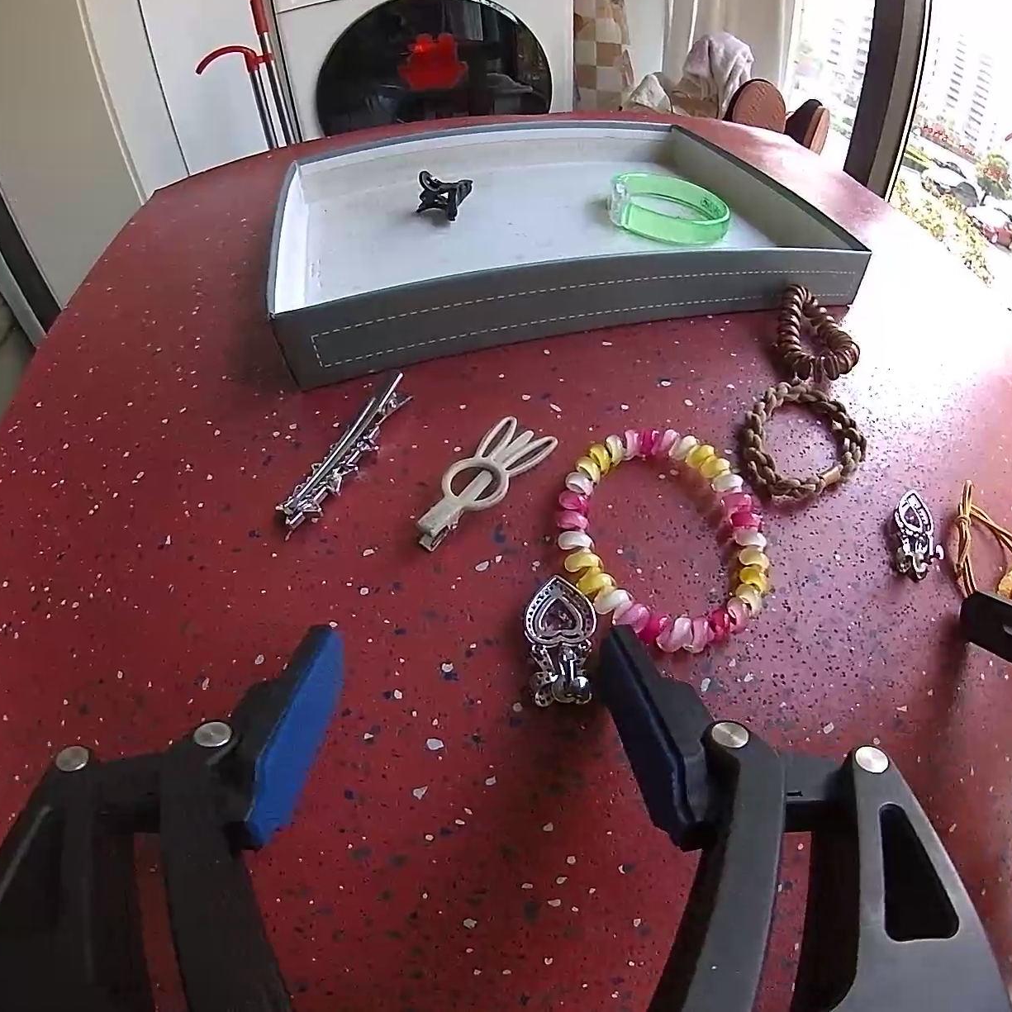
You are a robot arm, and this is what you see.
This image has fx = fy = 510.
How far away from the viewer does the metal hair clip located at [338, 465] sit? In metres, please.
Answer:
0.157
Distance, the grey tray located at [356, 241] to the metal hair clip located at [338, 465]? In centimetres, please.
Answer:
16.2
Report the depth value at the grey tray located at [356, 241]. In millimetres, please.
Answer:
249
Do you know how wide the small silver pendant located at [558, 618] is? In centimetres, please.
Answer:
1.6
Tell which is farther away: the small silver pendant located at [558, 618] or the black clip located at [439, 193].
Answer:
black clip
